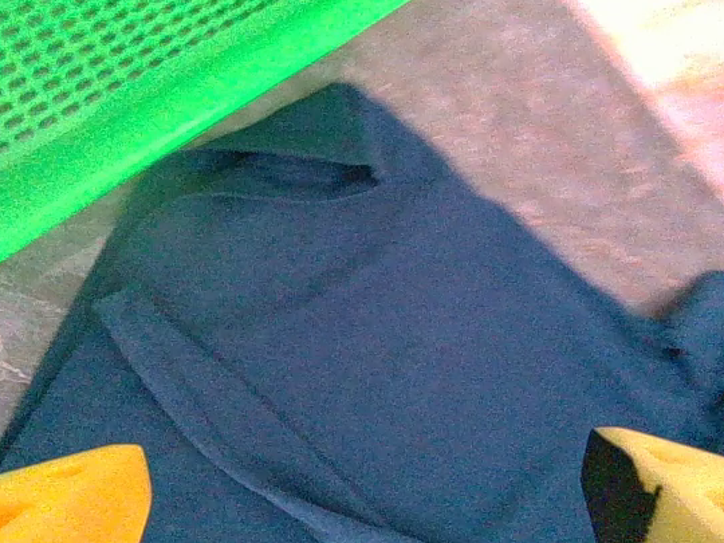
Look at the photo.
**What depth would a depth sensor at the camera report for the point at column 216, row 317?**
about 10.8 in

**The point at column 18, row 490 is how far from the camera?**
about 2.9 in

**Measure the straight-line distance from the point at column 351, row 370 to the point at column 216, row 317.**
about 3.4 in

**Q: distance between the point at column 649, row 384 and the point at column 299, row 283?**
about 12.8 in

